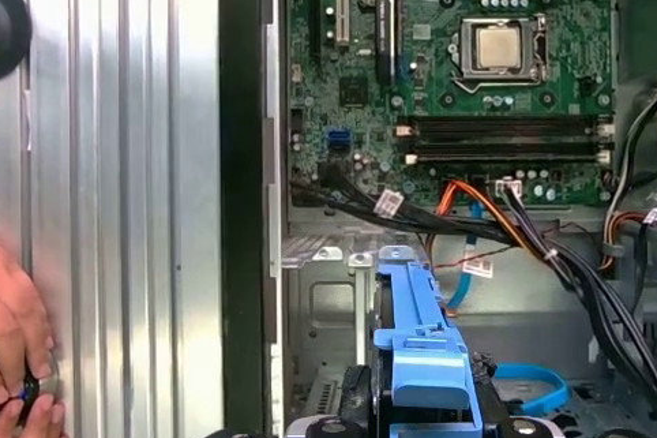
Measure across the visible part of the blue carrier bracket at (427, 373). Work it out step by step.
True size ≈ 2.0 cm
Edge pixels: (392, 377), (471, 369)
Size in the image = √((471 − 392)² + (377 − 369)²) = 79 px
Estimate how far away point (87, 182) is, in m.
0.427
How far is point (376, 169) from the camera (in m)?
0.404
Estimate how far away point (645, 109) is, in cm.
39.9
